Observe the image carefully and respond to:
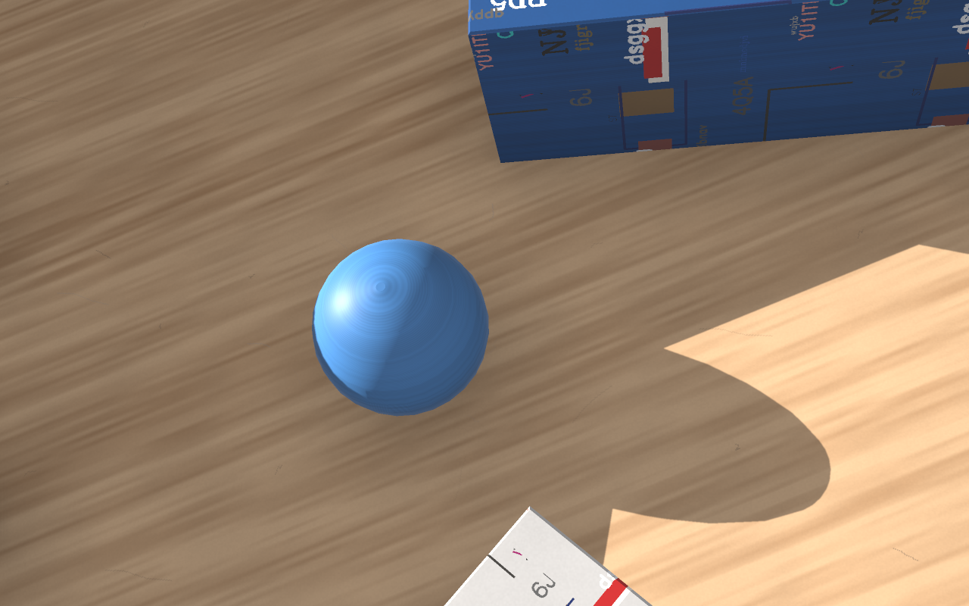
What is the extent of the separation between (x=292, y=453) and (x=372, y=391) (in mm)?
53

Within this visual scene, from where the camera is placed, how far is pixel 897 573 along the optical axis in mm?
354

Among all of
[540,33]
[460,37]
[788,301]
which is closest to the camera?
[540,33]

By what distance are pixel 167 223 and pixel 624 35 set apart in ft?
0.62

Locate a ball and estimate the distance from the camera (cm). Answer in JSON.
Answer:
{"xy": [400, 327], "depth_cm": 35.6}

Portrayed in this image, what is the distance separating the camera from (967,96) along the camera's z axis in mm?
403

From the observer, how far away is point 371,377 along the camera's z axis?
0.36m

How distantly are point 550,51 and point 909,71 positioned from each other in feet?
0.39

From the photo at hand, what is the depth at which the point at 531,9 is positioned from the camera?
1.231 feet

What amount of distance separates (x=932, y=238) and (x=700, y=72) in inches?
3.80

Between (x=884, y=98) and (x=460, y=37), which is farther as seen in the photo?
(x=460, y=37)

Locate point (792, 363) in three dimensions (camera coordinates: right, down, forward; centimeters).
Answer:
(10.0, 2.0, 38.8)

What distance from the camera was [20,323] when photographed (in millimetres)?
441

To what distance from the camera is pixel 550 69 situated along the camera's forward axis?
1.281 ft

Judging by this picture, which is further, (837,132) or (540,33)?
(837,132)

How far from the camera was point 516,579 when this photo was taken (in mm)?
295

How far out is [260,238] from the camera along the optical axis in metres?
0.44

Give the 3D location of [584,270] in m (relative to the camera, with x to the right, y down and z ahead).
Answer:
(0.035, -0.011, 0.415)
